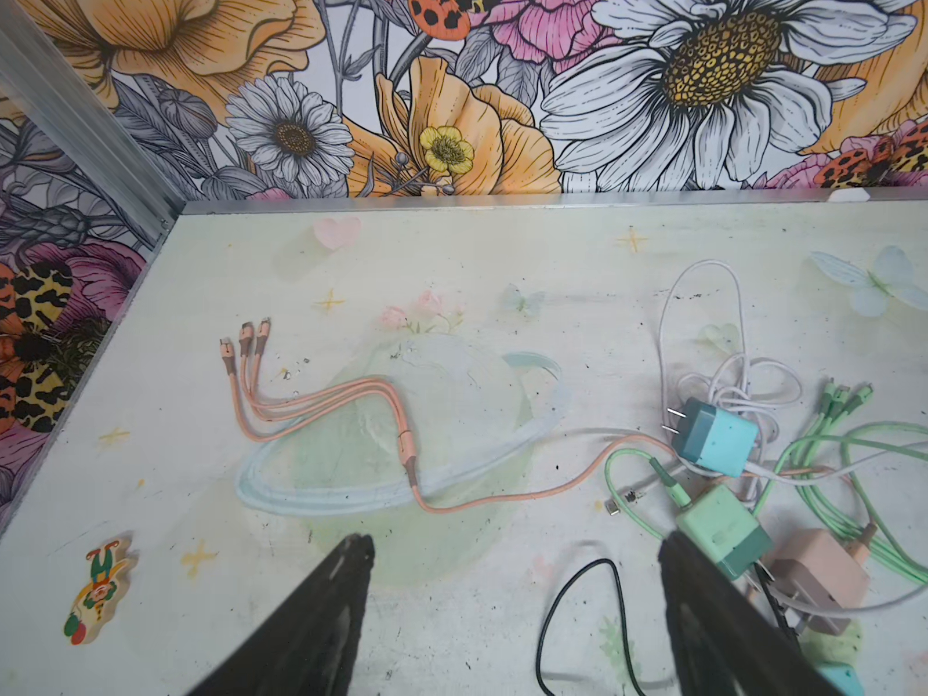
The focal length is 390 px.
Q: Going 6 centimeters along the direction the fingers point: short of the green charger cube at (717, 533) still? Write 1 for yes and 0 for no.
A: 1
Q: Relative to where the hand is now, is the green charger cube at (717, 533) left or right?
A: right
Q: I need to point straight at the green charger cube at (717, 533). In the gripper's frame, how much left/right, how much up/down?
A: right 13.8 centimeters / down 14.2 centimeters
